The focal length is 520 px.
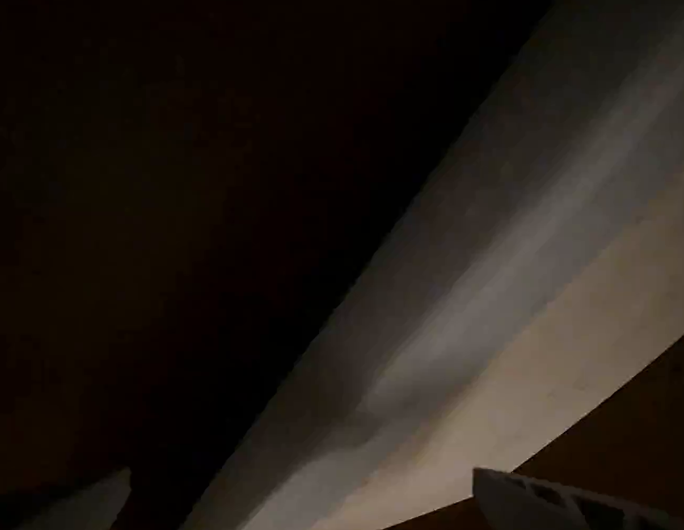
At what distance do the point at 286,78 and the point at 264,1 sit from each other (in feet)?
0.05

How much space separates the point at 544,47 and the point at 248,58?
46 millimetres

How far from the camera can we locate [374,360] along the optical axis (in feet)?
0.34

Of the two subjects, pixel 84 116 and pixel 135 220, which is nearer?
pixel 84 116

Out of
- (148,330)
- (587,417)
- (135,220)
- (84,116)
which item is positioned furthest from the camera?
(587,417)

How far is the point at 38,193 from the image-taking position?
0.08 m

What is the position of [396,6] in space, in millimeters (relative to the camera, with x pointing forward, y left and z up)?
(86, -9, 42)

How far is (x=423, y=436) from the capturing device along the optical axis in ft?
0.48

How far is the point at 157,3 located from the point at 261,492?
0.11m

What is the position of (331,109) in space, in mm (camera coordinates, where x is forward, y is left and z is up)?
(98, 2, 29)

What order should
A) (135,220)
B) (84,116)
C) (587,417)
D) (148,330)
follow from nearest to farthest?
1. (84,116)
2. (135,220)
3. (148,330)
4. (587,417)

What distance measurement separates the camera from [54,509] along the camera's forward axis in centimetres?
7.8

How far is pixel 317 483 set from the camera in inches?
5.27

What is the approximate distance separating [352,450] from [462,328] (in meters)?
0.05

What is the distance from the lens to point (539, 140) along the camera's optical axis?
0.08m

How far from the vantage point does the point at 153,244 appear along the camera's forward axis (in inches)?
4.18

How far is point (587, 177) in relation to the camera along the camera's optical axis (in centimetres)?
8.3

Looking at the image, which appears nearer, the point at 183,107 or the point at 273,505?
the point at 183,107

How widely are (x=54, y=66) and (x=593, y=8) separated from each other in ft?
0.26

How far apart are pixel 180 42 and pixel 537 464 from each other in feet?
0.92

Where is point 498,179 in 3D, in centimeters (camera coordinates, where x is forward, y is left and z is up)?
(8.7, -2.6, 1.4)

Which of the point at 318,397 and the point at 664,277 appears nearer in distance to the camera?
the point at 318,397

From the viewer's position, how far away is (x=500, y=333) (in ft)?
0.37
